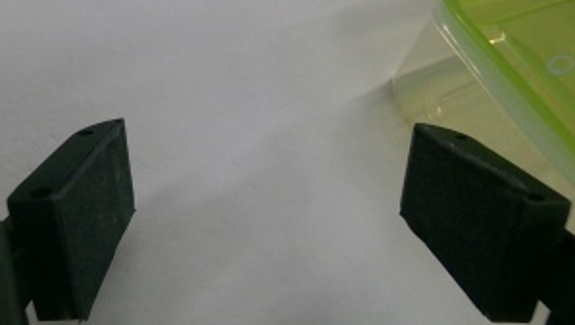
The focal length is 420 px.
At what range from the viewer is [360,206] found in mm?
151

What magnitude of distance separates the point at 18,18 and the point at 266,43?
0.298 ft

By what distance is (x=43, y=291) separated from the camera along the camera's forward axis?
0.217 ft

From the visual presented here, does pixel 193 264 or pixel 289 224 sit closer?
pixel 193 264

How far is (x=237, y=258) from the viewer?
122 mm

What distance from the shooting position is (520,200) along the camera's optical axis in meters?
0.08

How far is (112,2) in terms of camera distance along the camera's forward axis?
0.15 meters

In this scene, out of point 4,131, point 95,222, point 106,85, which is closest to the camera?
point 95,222

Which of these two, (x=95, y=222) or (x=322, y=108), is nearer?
(x=95, y=222)

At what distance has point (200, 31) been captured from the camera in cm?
15.9

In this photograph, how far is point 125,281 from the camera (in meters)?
0.10

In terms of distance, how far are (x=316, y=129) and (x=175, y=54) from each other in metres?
0.06

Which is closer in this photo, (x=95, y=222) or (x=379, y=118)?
(x=95, y=222)

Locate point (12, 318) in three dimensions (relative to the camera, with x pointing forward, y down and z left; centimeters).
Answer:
(4.7, 1.9, 3.3)

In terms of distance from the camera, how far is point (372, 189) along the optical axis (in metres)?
0.16

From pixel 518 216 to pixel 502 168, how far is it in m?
0.01

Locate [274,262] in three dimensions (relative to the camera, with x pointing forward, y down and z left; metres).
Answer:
(0.126, 0.030, 0.004)

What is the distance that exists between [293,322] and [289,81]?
9.0 centimetres

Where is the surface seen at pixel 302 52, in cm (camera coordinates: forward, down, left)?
(17.8, -4.6, -0.6)

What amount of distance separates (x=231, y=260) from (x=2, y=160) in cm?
6.9

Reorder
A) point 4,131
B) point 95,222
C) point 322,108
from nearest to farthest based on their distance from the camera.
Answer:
1. point 95,222
2. point 4,131
3. point 322,108

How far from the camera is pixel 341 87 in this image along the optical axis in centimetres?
17.7

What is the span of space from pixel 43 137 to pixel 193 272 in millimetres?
58
